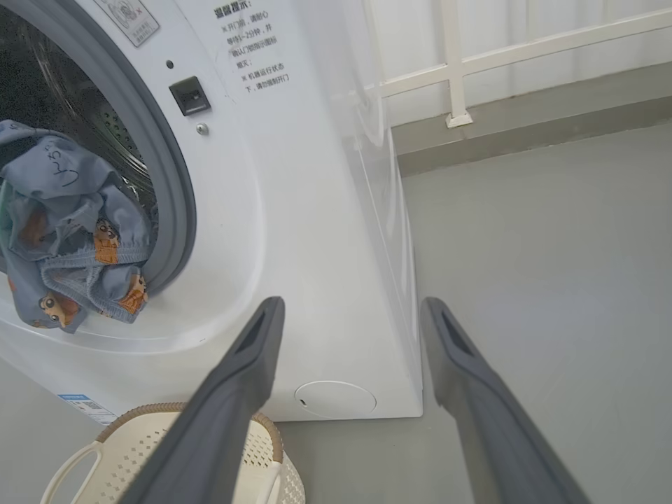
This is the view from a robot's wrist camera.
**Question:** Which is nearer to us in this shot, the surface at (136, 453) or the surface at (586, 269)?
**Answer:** surface at (136, 453)

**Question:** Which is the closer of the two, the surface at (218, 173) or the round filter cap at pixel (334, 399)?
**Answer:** surface at (218, 173)

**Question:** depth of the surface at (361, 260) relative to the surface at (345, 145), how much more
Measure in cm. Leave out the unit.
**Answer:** 5.2

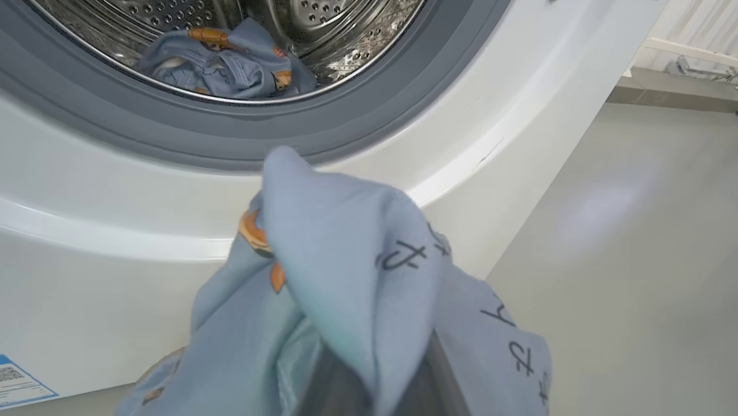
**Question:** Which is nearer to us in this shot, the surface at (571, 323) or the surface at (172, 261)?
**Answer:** surface at (172, 261)

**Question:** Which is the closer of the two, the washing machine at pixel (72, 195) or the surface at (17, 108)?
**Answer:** surface at (17, 108)

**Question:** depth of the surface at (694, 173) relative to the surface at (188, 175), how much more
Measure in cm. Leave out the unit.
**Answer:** 75.6

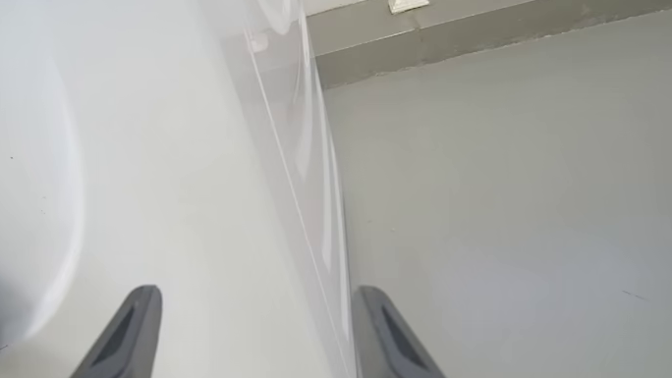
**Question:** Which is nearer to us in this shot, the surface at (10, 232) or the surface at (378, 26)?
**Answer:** surface at (10, 232)

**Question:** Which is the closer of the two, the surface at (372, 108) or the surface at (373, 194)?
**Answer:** surface at (373, 194)

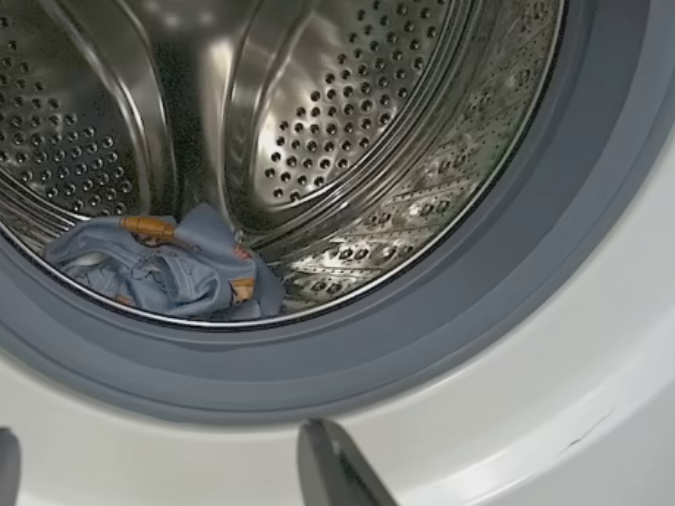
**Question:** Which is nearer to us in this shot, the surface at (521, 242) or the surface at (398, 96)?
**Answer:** surface at (521, 242)

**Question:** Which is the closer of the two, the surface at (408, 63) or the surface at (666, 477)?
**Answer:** surface at (666, 477)

